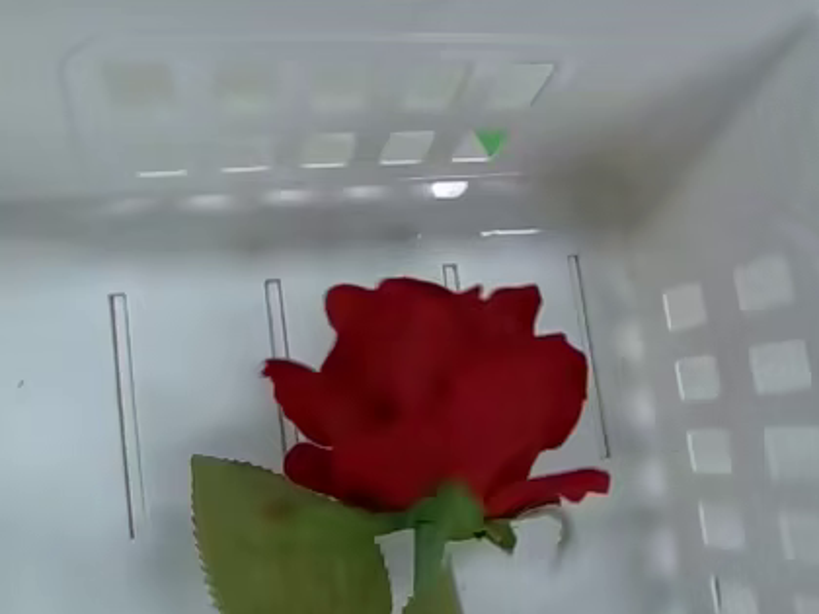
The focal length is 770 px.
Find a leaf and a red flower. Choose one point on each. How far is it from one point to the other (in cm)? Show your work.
Leaf: at (311, 589), depth ≈ 18.6 cm
Red flower: at (404, 390), depth ≈ 19.8 cm
Gap across the image ≈ 5.2 cm
Depth gap = 19.8 − 18.6 = 1.2 cm
Distance = √(gap across the image² + depth gap²) = √(5.2² + 1.2²) = 5.3 cm
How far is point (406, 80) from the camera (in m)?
0.204
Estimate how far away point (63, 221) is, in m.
0.234
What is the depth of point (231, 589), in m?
0.187
